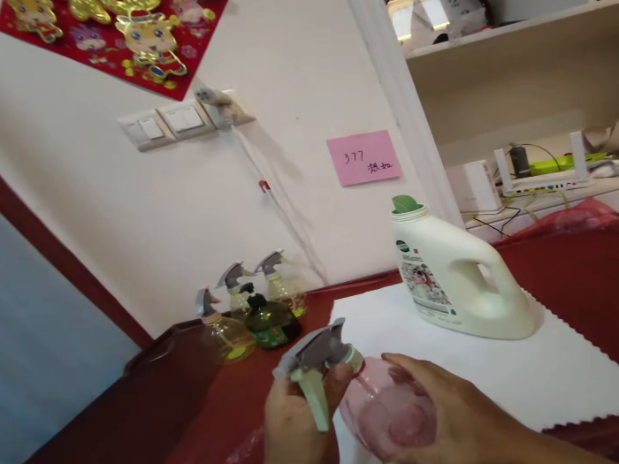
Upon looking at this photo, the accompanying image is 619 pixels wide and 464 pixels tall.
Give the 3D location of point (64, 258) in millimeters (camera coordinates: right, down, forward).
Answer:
(-569, 79, 845)

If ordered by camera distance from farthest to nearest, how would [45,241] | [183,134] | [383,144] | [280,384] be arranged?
1. [45,241]
2. [183,134]
3. [383,144]
4. [280,384]

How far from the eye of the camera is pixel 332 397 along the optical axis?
9.61 inches

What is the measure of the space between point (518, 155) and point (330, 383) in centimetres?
97.6

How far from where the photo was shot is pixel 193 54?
56.8 cm

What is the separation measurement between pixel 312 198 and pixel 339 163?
12.1 centimetres

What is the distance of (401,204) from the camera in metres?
0.385

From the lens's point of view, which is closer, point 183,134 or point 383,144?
point 383,144

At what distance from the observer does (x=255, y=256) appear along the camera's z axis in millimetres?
714

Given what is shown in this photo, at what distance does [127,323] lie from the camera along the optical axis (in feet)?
3.028

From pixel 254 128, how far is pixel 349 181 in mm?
242

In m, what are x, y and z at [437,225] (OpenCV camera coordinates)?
(0.176, -0.011, 0.357)

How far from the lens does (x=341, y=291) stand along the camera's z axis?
2.292ft

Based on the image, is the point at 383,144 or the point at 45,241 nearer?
the point at 383,144

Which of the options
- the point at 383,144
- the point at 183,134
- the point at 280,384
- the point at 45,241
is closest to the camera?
the point at 280,384

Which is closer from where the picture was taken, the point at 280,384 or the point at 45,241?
the point at 280,384

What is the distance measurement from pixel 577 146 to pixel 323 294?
78.6cm

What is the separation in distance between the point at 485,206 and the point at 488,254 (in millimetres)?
393

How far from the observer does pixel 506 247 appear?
0.574 metres

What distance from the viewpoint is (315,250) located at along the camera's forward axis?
70.2cm

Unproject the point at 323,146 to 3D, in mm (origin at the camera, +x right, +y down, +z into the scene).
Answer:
(30, -246, 599)

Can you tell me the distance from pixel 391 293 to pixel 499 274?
0.971 ft

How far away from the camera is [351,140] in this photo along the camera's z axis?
1.906ft
